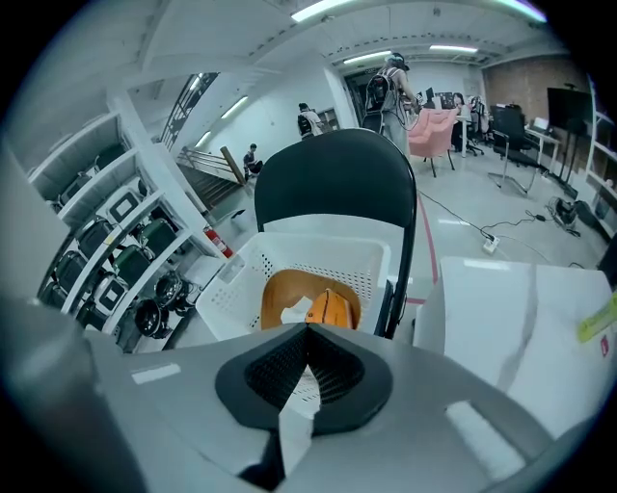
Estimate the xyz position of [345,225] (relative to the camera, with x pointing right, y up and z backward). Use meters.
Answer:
(0.338, 0.237, -1.318)

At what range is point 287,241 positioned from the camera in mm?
347

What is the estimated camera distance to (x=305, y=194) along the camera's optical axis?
0.345 metres

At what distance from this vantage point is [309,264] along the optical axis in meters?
0.368

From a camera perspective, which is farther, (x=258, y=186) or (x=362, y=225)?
(x=362, y=225)

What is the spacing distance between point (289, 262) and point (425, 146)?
83.56 inches

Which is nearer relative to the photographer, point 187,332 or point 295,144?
point 295,144

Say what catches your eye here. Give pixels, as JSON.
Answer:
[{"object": "white paper strip", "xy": [297, 409]}]

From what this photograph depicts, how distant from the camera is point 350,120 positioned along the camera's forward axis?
10.785 ft

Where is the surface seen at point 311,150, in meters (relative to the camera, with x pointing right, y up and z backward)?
(0.006, 0.226, -0.289)

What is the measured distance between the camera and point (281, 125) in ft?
10.752

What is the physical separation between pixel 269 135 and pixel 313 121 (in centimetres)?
197.2

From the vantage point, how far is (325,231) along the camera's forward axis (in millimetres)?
1347

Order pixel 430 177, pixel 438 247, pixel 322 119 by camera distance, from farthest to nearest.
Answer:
pixel 322 119, pixel 430 177, pixel 438 247

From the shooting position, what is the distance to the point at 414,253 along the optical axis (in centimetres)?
84.7

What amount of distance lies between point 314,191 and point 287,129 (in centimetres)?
443.6

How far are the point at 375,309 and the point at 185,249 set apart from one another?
2.265 m

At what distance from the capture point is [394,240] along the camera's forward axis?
990 mm
